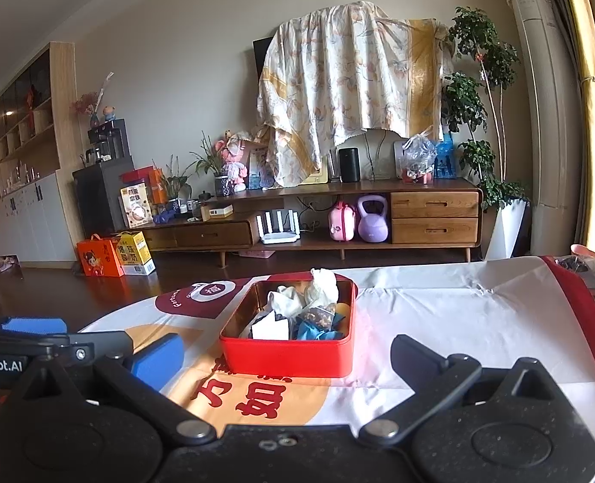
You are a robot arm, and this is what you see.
Q: How far into the scene is the red metal tin at (x=289, y=358), counting from the camera?
A: about 40 centimeters
Q: When you look at this photo, can you tell me which of the two, the wooden TV cabinet at (x=434, y=230) or the blue cloth at (x=315, y=330), is positioned farther away from the camera that took it?
A: the wooden TV cabinet
Q: How much distance separates the camera from the white card at (x=270, y=328)?
A: about 45 centimeters
